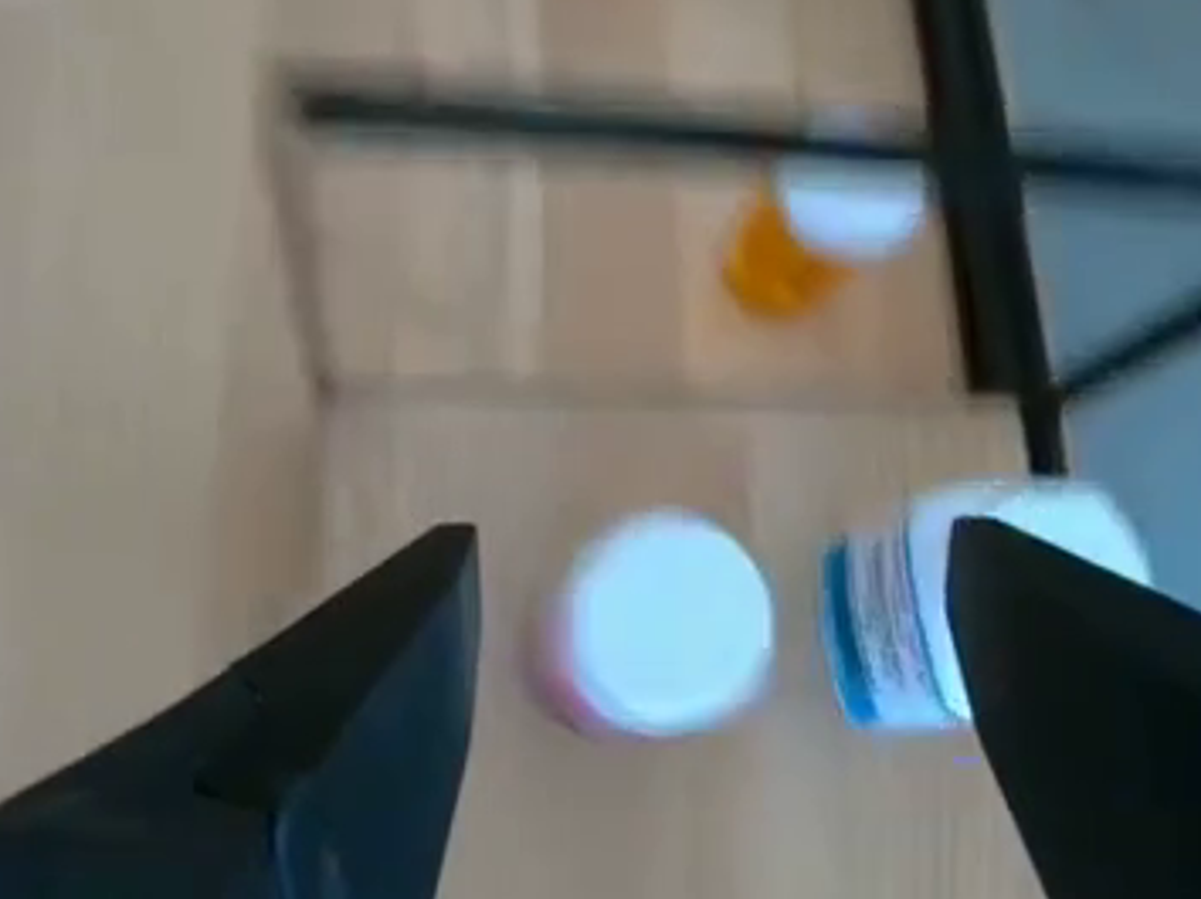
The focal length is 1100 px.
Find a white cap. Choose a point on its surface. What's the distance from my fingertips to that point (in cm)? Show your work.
Where the fingertips would meet: at (730, 576), depth: about 10.9 cm
White cap: at (670, 595), depth: about 19.4 cm
Forward = object depth - fingertip depth = 19.4 - 10.9 = 8.5 cm
Right of the fingertips: about -0.2 cm
Down from the fingertips: about 1.8 cm
Distance = sqrt(forward^2 + right^2 + down^2) = sqrt(8.5^2 + (-0.2)^2 + 1.8^2) = 8.7 cm
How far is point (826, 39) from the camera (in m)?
0.406
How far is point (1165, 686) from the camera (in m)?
0.071
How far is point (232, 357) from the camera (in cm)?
32.2
